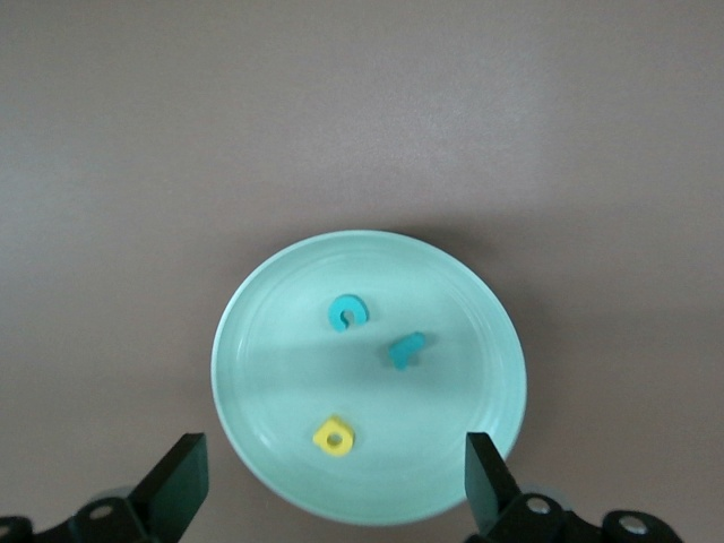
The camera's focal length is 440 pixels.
Query: Pixel 585,205 — depth in millimetres? A rough figure will do.
Result: It's roughly 264 millimeters from the lens.
Query: Which is farther from the spot the photo was taken from, pixel 630,46 or pixel 102,477?
Result: Pixel 102,477, by depth.
Query: From this vantage point, how far off is pixel 270,317 in millimetres? A rough figure will do.
Result: Close to 288 millimeters.
Query: Between pixel 381,505 and pixel 585,205, what's the distance in millimetres? A rough figure will do.
Result: My estimate is 235 millimeters.
Query: Measure the straight-line distance from pixel 630,46 to pixel 102,477. [millimetres] A rough figure will do.
Result: Straight line: 467 millimeters.
